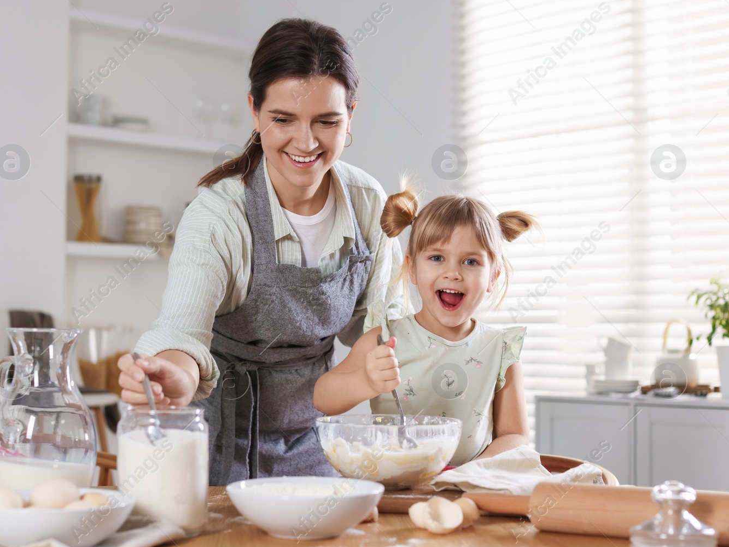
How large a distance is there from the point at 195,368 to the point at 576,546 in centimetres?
59

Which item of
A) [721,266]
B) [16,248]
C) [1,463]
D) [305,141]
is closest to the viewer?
[1,463]

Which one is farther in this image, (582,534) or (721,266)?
(721,266)

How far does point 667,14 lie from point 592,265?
0.99m

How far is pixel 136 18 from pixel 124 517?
3.66 meters

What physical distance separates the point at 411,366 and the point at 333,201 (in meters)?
0.41

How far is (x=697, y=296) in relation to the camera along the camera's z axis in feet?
8.77

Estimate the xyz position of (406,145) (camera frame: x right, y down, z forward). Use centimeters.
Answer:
(20, -60, 361)

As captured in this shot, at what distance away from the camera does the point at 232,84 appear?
432cm

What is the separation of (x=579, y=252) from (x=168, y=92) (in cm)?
231

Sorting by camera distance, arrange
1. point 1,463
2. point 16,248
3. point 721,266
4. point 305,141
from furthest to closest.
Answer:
point 16,248
point 721,266
point 305,141
point 1,463

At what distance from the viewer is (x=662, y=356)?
108 inches

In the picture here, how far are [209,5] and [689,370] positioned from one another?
3.13m

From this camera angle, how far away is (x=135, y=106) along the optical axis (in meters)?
3.94

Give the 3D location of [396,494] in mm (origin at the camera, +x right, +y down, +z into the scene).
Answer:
(42, 291, 1015)

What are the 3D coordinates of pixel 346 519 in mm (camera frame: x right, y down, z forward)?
(-19, 257, 801)

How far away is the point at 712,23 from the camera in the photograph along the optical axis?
2870 mm

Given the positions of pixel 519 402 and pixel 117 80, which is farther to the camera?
pixel 117 80

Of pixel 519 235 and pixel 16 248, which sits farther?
pixel 16 248

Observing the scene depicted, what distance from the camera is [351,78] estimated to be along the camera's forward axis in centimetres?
149

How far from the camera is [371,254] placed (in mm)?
1667

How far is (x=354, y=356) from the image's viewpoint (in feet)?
4.77

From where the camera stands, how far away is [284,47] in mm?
1421
